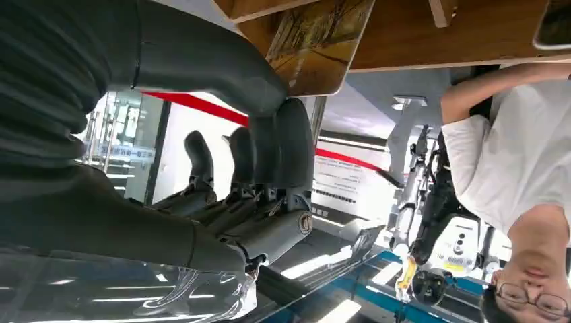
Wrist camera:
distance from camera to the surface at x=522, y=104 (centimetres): 74.0
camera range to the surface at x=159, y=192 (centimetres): 350.6
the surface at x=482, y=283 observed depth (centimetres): 583.6
